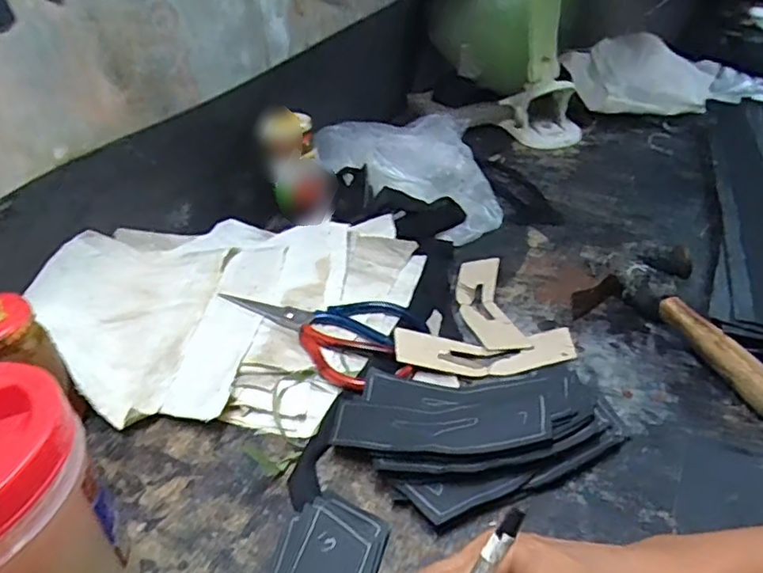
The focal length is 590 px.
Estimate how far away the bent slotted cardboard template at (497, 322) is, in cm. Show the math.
Edge pixels: (470, 261), (503, 350)
True span ≈ 8.6 cm
Apparent span = √((503 − 470)² + (350 − 261)²) = 95 px
Depth = focal length × true span / apparent span = 590 × 8.6 / 95 = 53.4 cm
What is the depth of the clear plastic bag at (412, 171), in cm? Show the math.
Edge pixels: (325, 125), (495, 230)
True span ≈ 23.7 cm
Apparent span = √((495 − 325)² + (230 − 125)²) = 200 px
Depth = focal length × true span / apparent span = 590 × 23.7 / 200 = 69.9 cm
